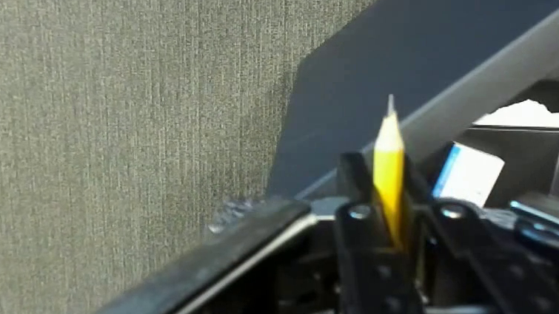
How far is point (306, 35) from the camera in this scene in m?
1.03

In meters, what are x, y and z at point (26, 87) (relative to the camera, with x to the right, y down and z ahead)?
(-0.516, -0.142, 1.110)

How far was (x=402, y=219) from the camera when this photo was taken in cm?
14.7

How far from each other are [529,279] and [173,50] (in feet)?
3.36

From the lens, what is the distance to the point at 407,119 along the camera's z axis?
0.24m

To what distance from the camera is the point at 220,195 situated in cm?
114.0

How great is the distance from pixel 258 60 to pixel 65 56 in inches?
15.29

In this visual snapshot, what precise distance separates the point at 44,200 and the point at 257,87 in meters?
0.53

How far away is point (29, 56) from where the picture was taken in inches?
42.95

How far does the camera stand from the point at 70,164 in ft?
3.77

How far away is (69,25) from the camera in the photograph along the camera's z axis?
1067 millimetres

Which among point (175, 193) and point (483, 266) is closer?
point (483, 266)

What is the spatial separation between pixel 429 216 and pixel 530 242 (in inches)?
0.90

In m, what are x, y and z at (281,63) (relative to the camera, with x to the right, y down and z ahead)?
(0.004, -0.182, 1.050)

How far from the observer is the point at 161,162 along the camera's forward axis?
3.704ft

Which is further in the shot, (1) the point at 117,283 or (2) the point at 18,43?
(1) the point at 117,283

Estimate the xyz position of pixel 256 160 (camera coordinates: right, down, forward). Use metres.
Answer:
(-0.047, 0.007, 1.111)

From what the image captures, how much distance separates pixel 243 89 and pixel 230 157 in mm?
144

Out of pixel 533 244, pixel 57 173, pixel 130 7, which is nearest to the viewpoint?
pixel 533 244

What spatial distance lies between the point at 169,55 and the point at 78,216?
0.41 m

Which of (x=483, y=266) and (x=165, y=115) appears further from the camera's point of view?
(x=165, y=115)

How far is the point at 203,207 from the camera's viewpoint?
1.15 meters

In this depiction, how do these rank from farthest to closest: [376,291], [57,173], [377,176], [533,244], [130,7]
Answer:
[57,173] > [130,7] > [377,176] > [533,244] > [376,291]
